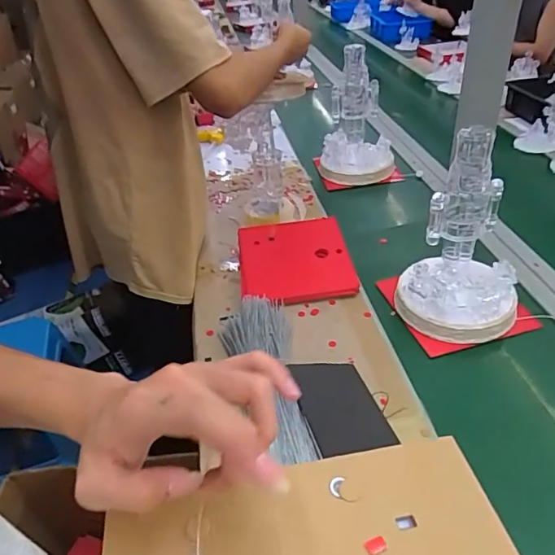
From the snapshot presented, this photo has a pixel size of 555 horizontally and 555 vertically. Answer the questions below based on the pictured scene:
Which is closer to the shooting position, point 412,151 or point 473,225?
point 473,225

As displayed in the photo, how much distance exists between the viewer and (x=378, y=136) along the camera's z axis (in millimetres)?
1421

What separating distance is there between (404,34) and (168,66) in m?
2.15

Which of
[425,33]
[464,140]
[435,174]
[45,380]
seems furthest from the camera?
[425,33]

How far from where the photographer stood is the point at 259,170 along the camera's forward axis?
1081mm

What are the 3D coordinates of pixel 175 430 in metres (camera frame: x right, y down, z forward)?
(-0.049, 0.073, 0.230)

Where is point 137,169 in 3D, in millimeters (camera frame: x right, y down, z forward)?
(-247, -190, 846)

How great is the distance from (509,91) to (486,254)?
916mm

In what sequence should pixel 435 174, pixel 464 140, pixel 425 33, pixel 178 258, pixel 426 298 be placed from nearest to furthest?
pixel 464 140 → pixel 426 298 → pixel 178 258 → pixel 435 174 → pixel 425 33

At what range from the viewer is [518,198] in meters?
1.31

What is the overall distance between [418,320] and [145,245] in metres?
0.53

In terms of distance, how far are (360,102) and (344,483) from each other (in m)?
1.17

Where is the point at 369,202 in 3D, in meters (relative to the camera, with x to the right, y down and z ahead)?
(0.244, -0.199, 1.269)

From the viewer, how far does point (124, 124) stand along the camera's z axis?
0.80 m

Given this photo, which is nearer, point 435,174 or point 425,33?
point 435,174

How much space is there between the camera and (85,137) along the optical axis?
832 millimetres

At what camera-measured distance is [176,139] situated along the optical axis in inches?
33.53

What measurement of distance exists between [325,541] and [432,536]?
59 mm

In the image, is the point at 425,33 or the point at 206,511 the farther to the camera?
the point at 425,33

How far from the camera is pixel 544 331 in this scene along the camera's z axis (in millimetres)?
835

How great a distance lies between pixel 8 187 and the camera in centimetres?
240.4

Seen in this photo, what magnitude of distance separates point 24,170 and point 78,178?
1.79m

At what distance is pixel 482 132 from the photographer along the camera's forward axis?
27.49 inches
